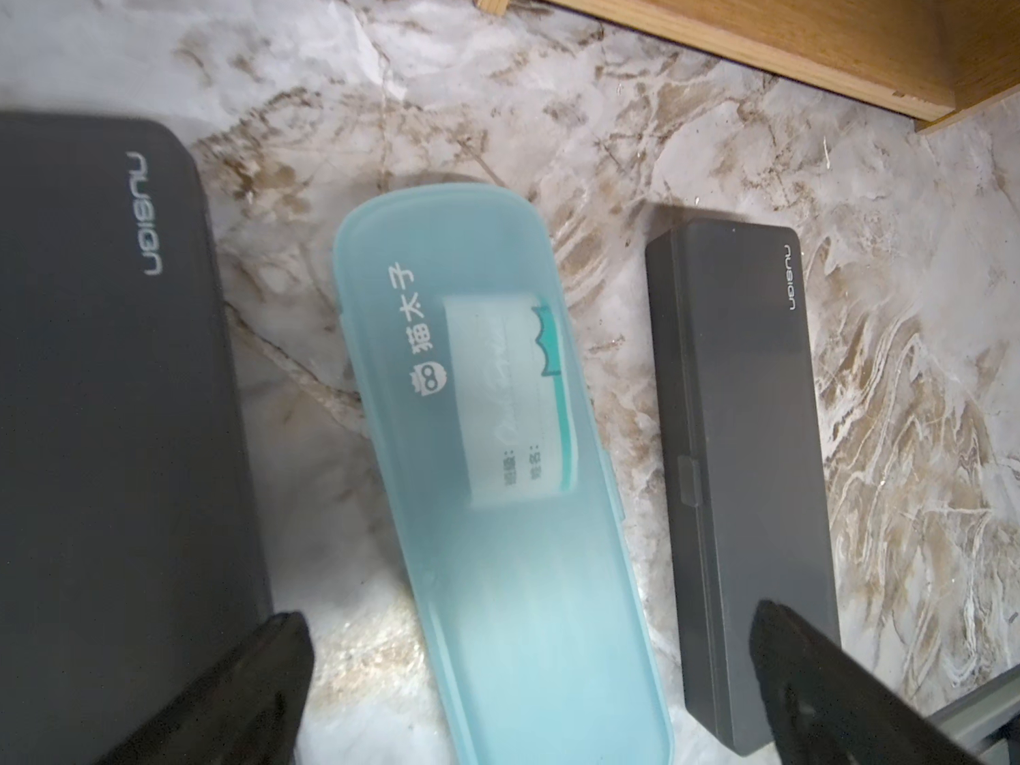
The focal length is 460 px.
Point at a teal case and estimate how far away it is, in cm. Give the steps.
Position in the image: (496, 467)
Endpoints: (393, 514), (608, 457)
Span in the image = √((608 - 393)² + (514 - 457)²) = 222 px
Physical span ≈ 7.5 cm
Depth = focal length × physical span / span in the image = 460 × 7.5 / 222 = 15.5 cm
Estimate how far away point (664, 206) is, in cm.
20.9
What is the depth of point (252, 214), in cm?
14.0
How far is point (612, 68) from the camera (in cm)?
20.2
